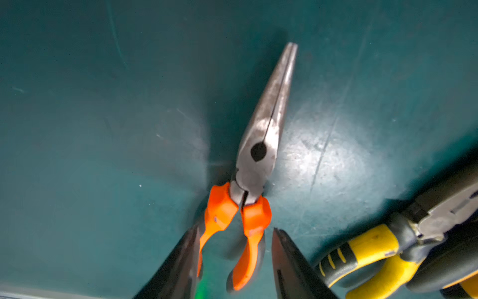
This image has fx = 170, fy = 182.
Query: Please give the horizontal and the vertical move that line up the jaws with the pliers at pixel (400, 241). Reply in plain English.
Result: 10.2 cm to the right and 0.9 cm down in the gripper frame.
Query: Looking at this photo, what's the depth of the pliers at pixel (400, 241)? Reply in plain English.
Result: 10.3 cm from the camera.
